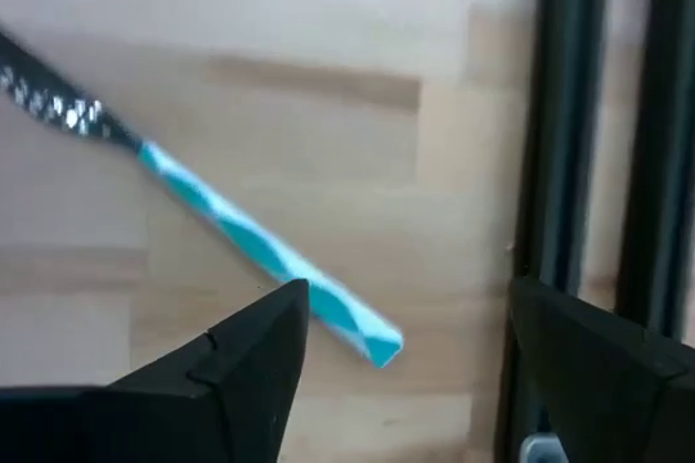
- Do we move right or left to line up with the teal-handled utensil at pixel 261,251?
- Left
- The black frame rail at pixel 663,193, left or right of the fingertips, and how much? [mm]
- Right by 113 millimetres
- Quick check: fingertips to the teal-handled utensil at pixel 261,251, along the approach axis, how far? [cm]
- 5.0 centimetres
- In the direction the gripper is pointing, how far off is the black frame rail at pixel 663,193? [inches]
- 3.2 inches
